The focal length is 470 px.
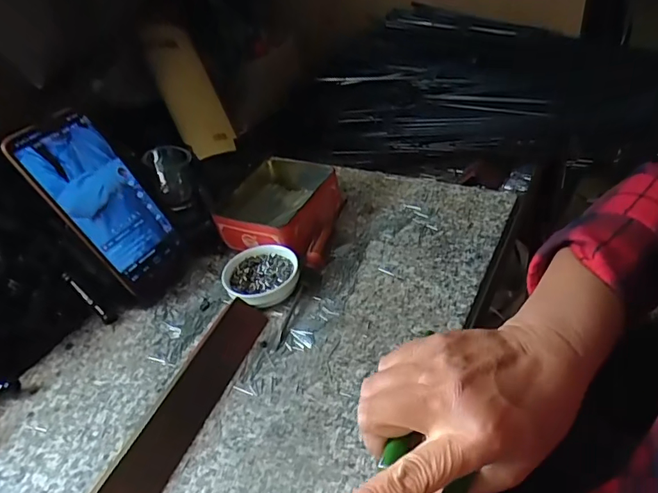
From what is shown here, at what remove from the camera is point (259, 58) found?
0.772 metres

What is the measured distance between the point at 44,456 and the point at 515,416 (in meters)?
0.362

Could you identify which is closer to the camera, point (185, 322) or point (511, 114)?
point (185, 322)

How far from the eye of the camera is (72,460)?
37.8cm

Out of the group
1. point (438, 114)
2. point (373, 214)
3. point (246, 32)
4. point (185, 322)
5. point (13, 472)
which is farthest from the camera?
point (246, 32)

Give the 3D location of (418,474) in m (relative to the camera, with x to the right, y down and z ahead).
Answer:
(0.041, 0.103, 0.204)

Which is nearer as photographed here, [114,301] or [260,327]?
[260,327]

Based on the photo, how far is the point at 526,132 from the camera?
0.590 meters

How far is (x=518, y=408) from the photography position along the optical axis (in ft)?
0.711

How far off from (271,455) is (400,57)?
24.27 inches

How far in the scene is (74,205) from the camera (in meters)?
0.455

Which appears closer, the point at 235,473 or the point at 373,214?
the point at 235,473

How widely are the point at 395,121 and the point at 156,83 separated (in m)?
0.343

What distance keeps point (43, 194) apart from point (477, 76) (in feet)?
1.760

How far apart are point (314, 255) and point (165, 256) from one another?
0.152m

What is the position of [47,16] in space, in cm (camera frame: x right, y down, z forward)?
(-29.6, -24.2, 56.6)

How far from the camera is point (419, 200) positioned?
56.7 centimetres

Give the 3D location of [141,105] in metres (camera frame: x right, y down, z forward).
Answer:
(-0.248, -0.189, 0.694)

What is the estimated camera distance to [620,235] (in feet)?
0.958

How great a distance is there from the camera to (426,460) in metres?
0.206

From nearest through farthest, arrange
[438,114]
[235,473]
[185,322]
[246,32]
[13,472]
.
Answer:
[235,473]
[13,472]
[185,322]
[438,114]
[246,32]

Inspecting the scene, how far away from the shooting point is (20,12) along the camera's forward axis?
1.768ft

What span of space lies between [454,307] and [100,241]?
33.2 cm
